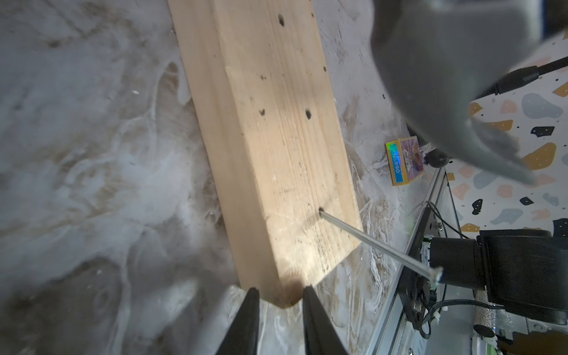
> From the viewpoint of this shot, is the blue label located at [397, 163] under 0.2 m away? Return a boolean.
False
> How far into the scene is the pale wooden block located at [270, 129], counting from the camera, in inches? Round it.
4
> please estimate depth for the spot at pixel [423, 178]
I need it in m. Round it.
0.39
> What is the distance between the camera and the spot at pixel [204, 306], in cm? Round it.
10
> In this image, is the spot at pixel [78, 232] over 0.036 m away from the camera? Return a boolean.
True
